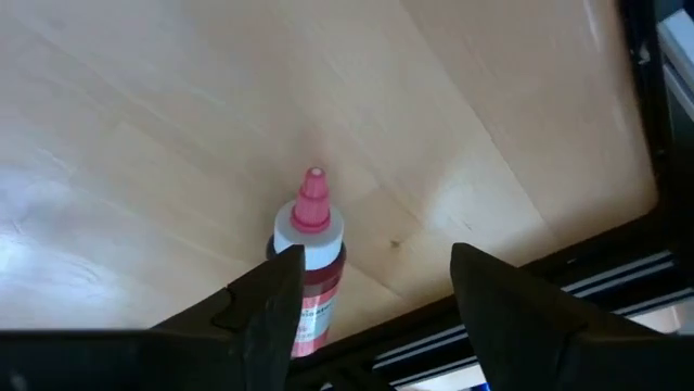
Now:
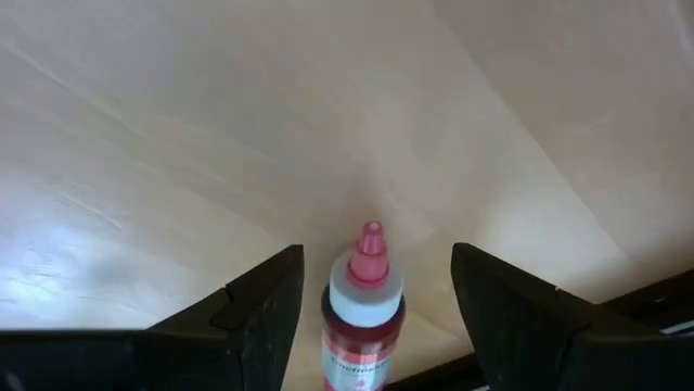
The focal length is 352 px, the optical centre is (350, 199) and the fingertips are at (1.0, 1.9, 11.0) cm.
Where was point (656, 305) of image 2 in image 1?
[566, 265]
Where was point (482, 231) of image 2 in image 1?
[424, 192]
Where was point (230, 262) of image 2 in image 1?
[171, 205]
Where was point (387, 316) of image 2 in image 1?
[328, 260]
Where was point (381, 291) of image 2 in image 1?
[322, 235]
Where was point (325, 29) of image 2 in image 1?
out of view
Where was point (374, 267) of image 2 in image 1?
[316, 211]
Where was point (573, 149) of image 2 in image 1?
[503, 118]
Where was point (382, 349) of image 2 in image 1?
[323, 292]
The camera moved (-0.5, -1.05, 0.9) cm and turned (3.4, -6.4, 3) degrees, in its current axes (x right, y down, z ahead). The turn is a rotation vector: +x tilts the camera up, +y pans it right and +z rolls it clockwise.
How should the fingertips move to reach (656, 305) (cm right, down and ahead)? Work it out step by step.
Match in image 1: (566, 265)
Lens distortion: small
With the camera's turn undone = (566, 265) rotated by (-3.4, 6.4, -3) degrees = (632, 280)
Disparity in y = 280 - 305 = -25 px
Pixels from centre = 280 - 199 = 81 px
Depth = (focal length * move down - pixels from centre * move ahead) / disparity = (352 * (-1.05) - 81 * 0.9) / (-25) = (-369.6 - 72.9) / (-25) = -442.5 / (-25) = 17.7 cm
Right of the camera ~ 15.6 cm
Down from the camera ~ 5.4 cm
Offset = (right, down, depth) - fingertips = (15.6, 5.4, 17.7) - (1.0, 1.9, 11.0) = (14.6, 3.5, 6.7) cm
Between the fingers? no
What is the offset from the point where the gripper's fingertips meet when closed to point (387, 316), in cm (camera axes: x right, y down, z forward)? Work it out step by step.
Match in image 1: (328, 260)
Lens distortion: small
With the camera's turn undone = (328, 260) rotated by (-3.4, 6.4, -3) degrees = (371, 282)
Disparity in y = 282 - 316 = -34 px
Pixels from centre = 282 - 199 = 83 px
Depth = (focal length * move down - pixels from centre * move ahead) / disparity = (352 * (-1.05) - 83 * 0.9) / (-34) = (-369.6 - 74.7) / (-34) = -444.3 / (-34) = 13.1 cm
Right of the camera = (x - centre x) * depth / focal length = (387 - 350) * 13.1 / 352 = 1.4 cm
Down from the camera = (y - centre y) * depth / focal length = (316 - 199) * 13.1 / 352 = 4.4 cm
Offset = (right, down, depth) - fingertips = (1.4, 4.4, 13.1) - (1.0, 1.9, 11.0) = (0.4, 2.5, 2.1) cm
Between the fingers? no
